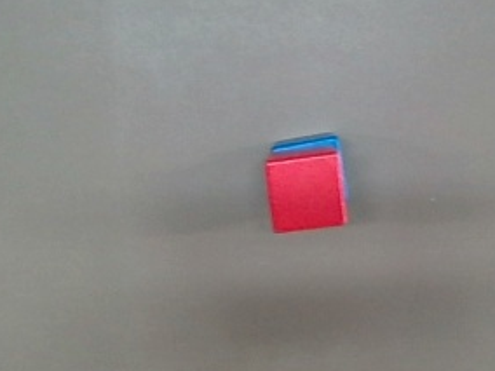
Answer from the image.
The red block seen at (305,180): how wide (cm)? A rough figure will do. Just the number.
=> 5
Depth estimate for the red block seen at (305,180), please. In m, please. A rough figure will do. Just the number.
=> 0.45
